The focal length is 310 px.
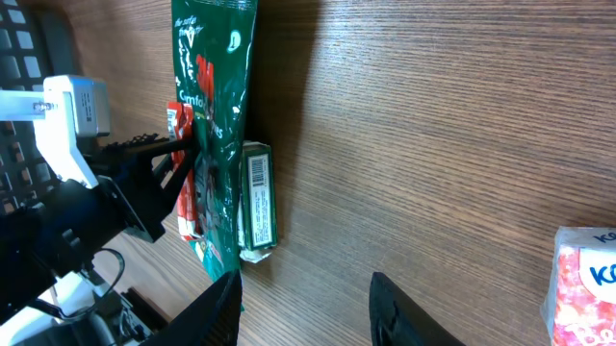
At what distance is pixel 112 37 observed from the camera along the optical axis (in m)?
0.371

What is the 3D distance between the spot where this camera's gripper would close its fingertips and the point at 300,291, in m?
0.211

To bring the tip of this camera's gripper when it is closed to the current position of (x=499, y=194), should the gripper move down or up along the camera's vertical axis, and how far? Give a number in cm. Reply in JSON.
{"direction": "up", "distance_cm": 2.3}

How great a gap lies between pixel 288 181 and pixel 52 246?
6.74 inches

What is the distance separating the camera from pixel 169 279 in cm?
46.6

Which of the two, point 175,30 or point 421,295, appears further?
point 175,30

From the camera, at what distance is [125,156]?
9.36 inches

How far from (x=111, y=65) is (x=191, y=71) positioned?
0.205 metres

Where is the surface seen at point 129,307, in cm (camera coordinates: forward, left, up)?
(55.0, 31.2, -24.0)

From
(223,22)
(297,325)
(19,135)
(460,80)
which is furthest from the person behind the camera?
(19,135)

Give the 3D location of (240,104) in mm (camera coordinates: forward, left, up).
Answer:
(214, 44, 47)

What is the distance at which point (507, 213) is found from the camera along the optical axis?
0.553ft

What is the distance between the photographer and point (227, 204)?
253mm

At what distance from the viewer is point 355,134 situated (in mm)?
211

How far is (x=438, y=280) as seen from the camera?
0.670ft

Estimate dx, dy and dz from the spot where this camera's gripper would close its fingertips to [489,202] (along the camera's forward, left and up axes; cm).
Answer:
(7.8, -10.3, 1.8)

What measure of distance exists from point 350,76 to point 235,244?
165 millimetres

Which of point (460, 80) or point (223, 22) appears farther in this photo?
point (223, 22)

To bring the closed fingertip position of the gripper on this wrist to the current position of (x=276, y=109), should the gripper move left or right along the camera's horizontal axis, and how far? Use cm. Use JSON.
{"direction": "left", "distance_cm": 2.2}

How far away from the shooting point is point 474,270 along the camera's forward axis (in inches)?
7.42

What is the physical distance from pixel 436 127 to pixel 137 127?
0.361 m

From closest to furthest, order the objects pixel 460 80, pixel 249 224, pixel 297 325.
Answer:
pixel 460 80
pixel 249 224
pixel 297 325

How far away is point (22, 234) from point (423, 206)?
262 mm

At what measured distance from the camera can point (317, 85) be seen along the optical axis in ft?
0.718

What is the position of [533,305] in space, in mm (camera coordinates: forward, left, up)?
(174, -129, -75)

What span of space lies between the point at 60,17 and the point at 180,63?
1.028 feet

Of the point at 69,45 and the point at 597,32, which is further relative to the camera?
the point at 69,45
